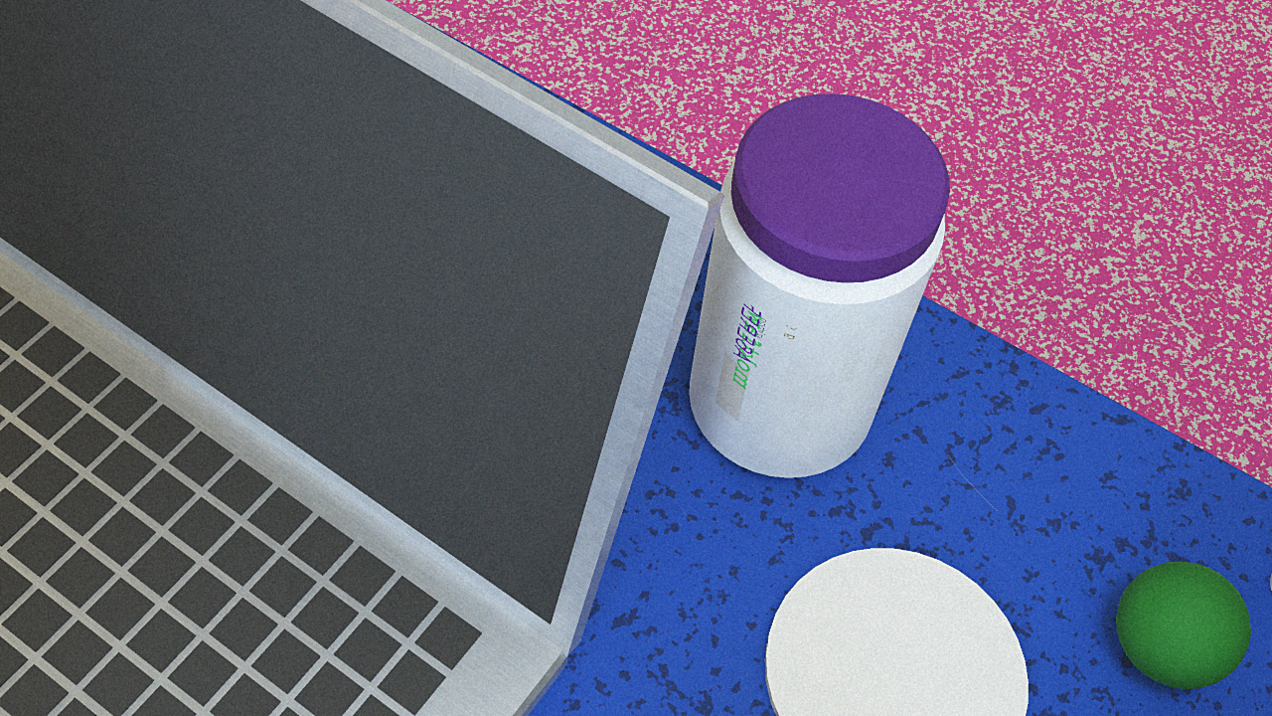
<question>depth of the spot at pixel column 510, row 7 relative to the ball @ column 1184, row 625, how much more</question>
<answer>136.1 cm</answer>
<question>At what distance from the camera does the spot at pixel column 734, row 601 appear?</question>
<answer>49.2 cm</answer>
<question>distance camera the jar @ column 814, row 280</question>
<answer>41.6 cm</answer>
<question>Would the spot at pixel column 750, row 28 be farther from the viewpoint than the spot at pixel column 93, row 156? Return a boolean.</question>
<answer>True</answer>
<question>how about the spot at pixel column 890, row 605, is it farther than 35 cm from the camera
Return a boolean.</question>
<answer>True</answer>
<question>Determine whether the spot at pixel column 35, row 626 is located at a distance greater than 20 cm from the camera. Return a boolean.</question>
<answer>True</answer>
